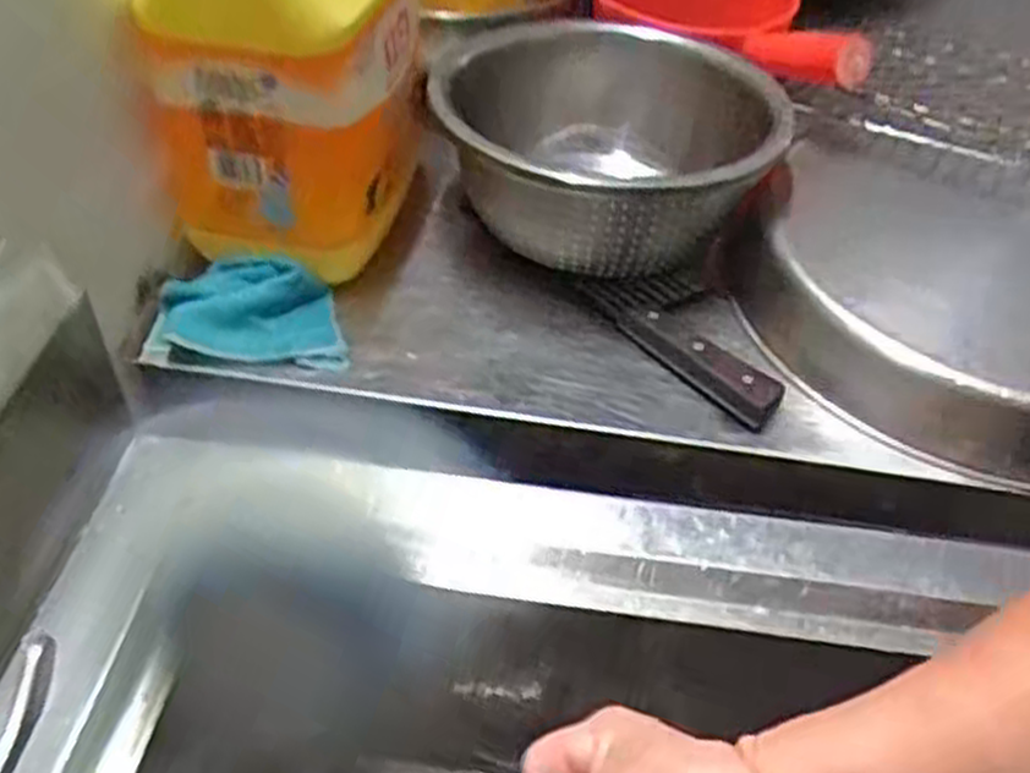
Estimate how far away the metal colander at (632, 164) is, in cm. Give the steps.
Endpoints: (431, 113), (794, 113)
True size ≈ 26.3 cm
Size in pixels = 794 − 431 = 363 px
Focal length ≈ 970 px
Depth = focal length × true size ÷ size in pixels = 970 × 26.3 ÷ 363 = 70.3 cm
